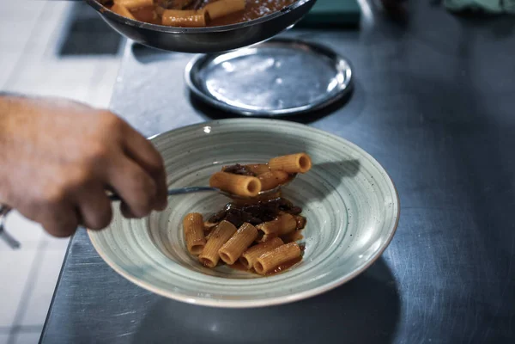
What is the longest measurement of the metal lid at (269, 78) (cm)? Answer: Probably 19.2 centimetres.
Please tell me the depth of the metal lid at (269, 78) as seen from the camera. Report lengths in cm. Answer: The camera is 106.0 centimetres from the metal lid at (269, 78).
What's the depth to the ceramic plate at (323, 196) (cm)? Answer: The camera is 84.6 centimetres from the ceramic plate at (323, 196).
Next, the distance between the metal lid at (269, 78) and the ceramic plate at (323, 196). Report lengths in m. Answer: I'd say 0.256 metres.
